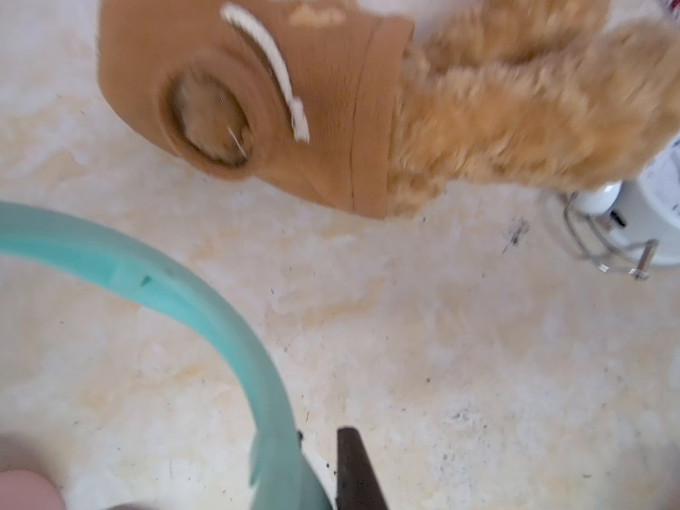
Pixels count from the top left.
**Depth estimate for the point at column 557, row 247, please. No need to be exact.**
26 cm

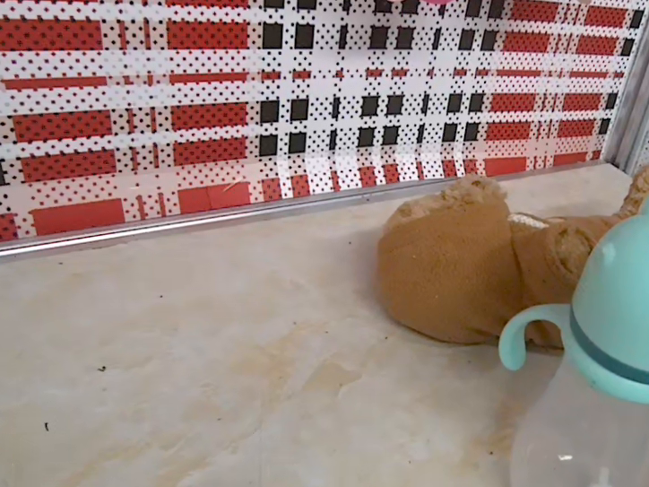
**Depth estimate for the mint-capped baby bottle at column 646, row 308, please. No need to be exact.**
24 cm

